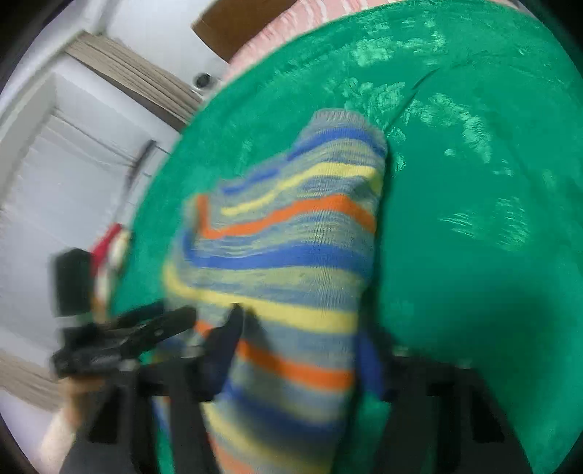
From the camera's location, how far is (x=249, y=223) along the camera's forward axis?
0.160 meters

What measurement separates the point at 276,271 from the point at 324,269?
28mm

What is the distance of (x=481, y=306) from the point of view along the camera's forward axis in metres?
0.071

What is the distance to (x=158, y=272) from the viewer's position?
0.302 m

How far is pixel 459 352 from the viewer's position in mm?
70

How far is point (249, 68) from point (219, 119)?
45.6 cm

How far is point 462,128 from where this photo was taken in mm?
102

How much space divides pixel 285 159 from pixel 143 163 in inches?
83.51

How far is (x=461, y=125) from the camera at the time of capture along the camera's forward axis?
0.103 metres

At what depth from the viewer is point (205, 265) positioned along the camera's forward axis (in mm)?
172

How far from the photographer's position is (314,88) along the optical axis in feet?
0.807

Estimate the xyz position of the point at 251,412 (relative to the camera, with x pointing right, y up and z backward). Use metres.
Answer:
(-0.021, -0.082, -0.091)

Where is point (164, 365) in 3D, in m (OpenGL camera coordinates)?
(-0.049, -0.043, -0.066)

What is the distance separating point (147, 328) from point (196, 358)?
0.111m

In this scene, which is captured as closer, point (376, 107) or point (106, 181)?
point (376, 107)

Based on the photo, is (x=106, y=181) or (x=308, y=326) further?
(x=106, y=181)

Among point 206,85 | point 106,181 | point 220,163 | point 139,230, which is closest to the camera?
point 220,163

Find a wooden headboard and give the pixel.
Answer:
[233,26]
